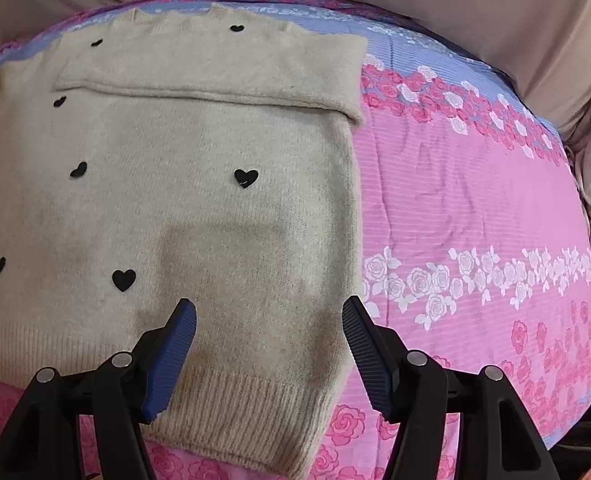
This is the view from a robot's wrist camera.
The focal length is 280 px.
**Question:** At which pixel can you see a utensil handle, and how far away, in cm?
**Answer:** Not in view.

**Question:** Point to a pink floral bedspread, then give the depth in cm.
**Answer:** x=474, y=223, 26.8 centimetres

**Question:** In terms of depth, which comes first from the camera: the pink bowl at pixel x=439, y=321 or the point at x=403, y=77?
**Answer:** No pink bowl visible.

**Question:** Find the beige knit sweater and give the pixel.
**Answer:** x=159, y=200

